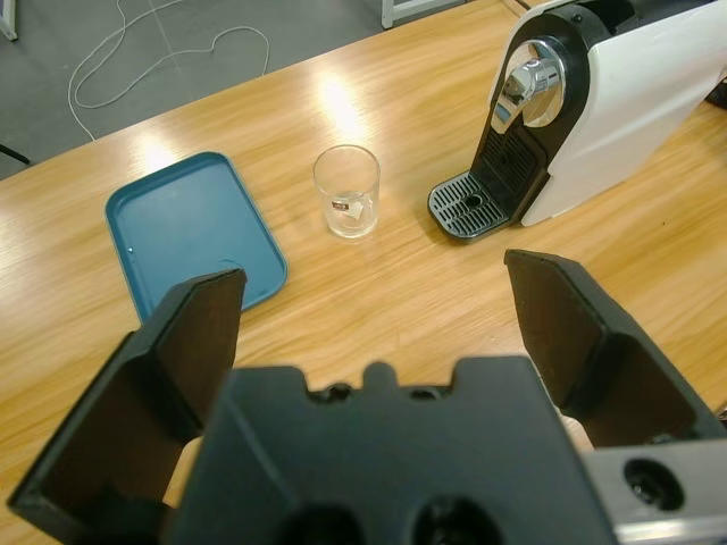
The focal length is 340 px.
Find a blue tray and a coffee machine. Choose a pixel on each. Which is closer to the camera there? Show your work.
Blue tray: at (185, 221), depth ~ 43.0 cm
Coffee machine: at (599, 78), depth ~ 23.6 cm
Depths: 23.6 < 43.0
Closer: coffee machine
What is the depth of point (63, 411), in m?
0.349
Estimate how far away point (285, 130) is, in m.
0.485
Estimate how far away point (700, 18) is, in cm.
24.2
